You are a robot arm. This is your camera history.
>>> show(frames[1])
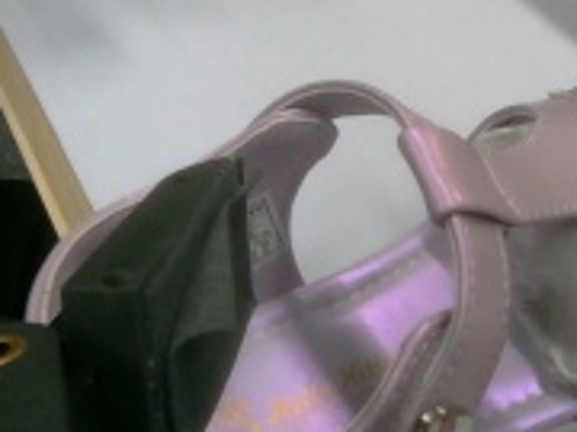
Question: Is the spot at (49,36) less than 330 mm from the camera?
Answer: yes

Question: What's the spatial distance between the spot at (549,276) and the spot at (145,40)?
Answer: 156 mm

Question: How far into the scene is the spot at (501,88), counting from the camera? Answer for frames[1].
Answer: 213 mm

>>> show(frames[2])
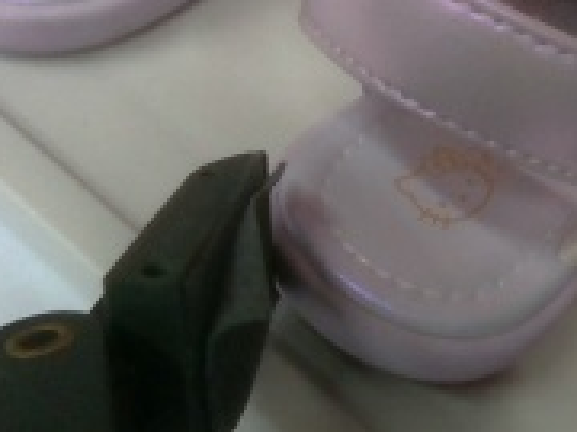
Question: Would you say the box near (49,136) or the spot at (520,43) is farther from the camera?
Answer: the box near (49,136)

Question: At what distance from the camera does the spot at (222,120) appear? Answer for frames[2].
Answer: 138 mm

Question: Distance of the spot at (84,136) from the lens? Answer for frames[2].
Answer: 131 mm

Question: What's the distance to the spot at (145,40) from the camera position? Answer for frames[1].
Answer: 232 mm

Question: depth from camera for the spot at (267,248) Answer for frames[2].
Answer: 89 mm

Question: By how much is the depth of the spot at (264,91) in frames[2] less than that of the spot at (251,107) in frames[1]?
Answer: 69 mm

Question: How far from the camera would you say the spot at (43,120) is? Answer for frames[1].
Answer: 216 mm

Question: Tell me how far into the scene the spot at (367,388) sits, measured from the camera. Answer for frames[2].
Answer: 112 mm

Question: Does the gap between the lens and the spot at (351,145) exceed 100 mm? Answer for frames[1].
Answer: yes

